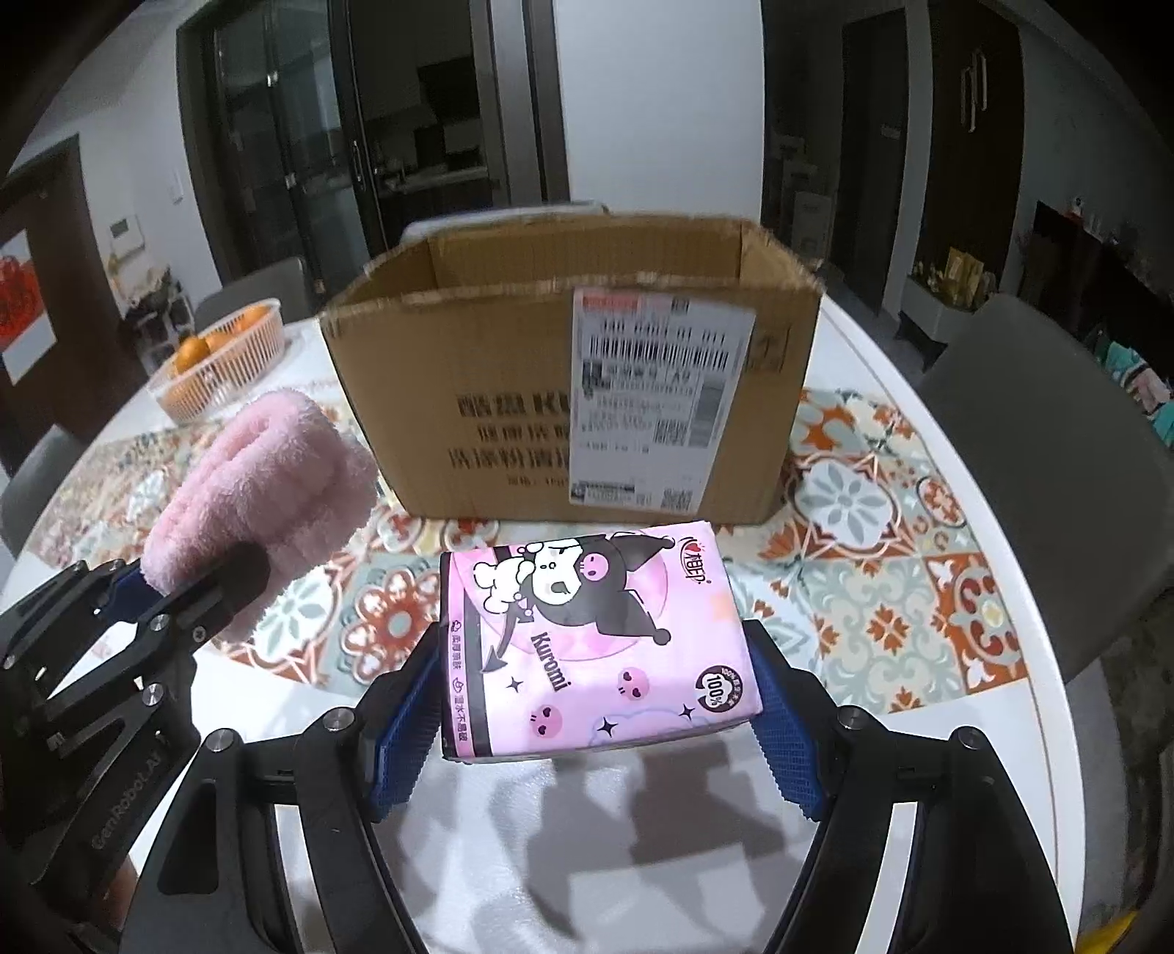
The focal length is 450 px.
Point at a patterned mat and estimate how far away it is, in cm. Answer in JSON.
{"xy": [866, 529], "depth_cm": 25.2}
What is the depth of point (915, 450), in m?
0.30
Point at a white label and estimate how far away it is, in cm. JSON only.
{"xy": [661, 397], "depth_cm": 19.6}
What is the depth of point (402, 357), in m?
0.19
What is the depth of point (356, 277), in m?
1.45
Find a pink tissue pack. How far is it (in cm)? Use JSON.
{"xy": [595, 646], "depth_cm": 9.0}
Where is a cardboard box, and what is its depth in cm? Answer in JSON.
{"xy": [573, 375], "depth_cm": 19.1}
